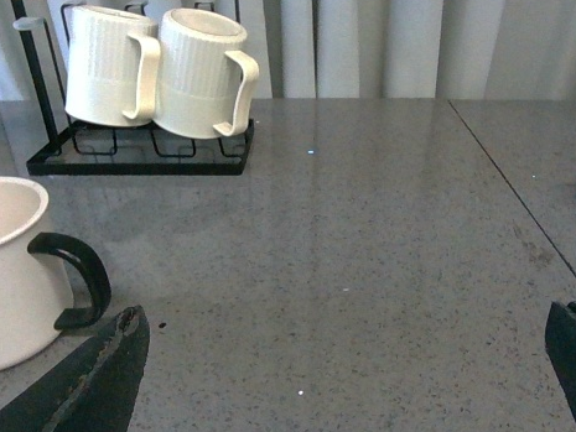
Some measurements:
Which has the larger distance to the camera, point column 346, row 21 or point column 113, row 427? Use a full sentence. In terms of distance to the camera, between point column 346, row 21 and point column 113, row 427 the larger belongs to point column 346, row 21.
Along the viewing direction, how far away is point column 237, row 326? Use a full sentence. Looking through the camera, point column 237, row 326 is about 12.5 in away.
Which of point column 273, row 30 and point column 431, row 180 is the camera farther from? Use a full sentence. Of point column 273, row 30 and point column 431, row 180, the camera is farther from point column 273, row 30.
